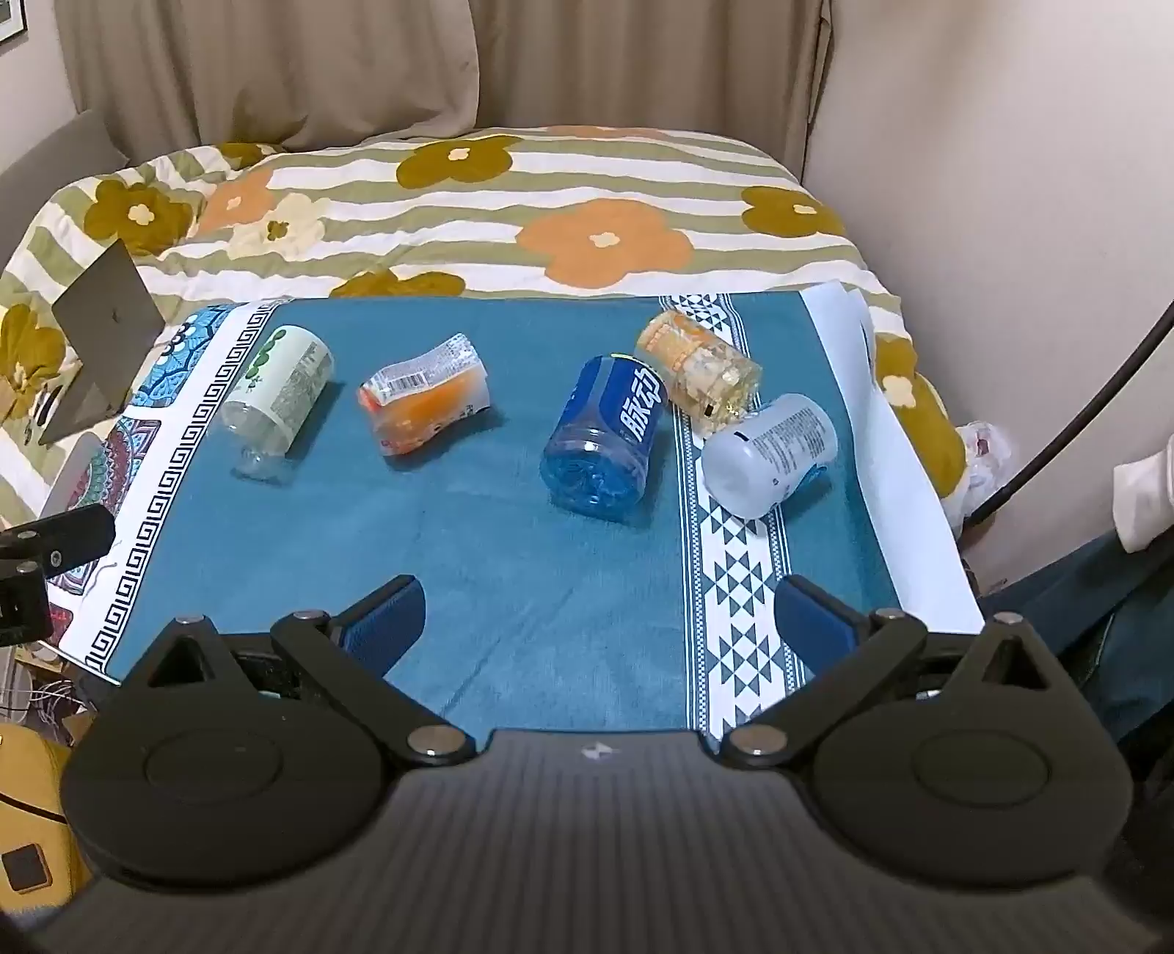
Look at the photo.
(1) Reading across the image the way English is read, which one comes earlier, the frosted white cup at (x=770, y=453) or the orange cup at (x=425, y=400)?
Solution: The orange cup
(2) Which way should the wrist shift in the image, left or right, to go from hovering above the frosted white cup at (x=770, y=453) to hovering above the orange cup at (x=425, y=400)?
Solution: Left
